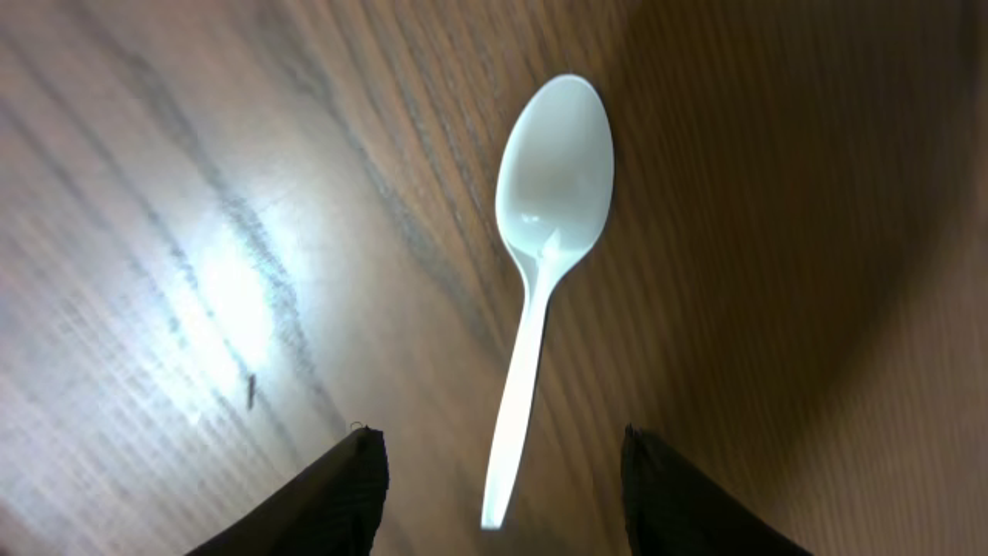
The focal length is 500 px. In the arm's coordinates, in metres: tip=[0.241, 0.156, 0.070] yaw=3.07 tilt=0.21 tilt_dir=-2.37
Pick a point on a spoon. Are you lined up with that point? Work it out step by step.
Spoon: pixel (558, 162)
Spot straight below the gripper: (462, 308)
Gap right in the picture ≈ 0.031 m
Gap up in the picture ≈ 0.048 m
Picture right, in the arm's axes = (cos(yaw), sin(yaw)) = (cos(3.07), sin(3.07)) = (-0.997, 0.072)
Picture up, in the arm's axes = (-sin(yaw), cos(yaw)) = (-0.072, -0.997)
Move = gap right × picture right + gap up × picture up = 0.031 × (-0.997, 0.072) + 0.048 × (-0.072, -0.997) = (-0.034, -0.046) m
Target = tip + move = (0.241, 0.156) + (-0.034, -0.046) = (0.207, 0.110) m
Distance to move = √((-0.034)² + (-0.046)²) = 0.057 m
Lined up (within 0.02 m)? 0.057 ≥ 0.02, so no
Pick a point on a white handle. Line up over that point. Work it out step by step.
White handle: pixel (522, 371)
Spot straight below the gripper: (462, 308)
Gap right in the picture ≈ 0.022 m
Gap up in the picture ≈ -0.025 m
Picture right, in the arm's axes = (cos(yaw), sin(yaw)) = (cos(3.07), sin(3.07)) = (-0.997, 0.072)
Picture up, in the arm's axes = (-sin(yaw), cos(yaw)) = (-0.072, -0.997)
Move = gap right × picture right + gap up × picture up = 0.022 × (-0.997, 0.072) + (-0.025) × (-0.072, -0.997) = (-0.020, 0.027) m
Target = tip + move = (0.241, 0.156) + (-0.020, 0.027) = (0.221, 0.183) m
Distance to move = √((-0.020)² + 0.027²) = 0.034 m
Lined up already (within 0.02 m)? 0.034 ≥ 0.02, so no
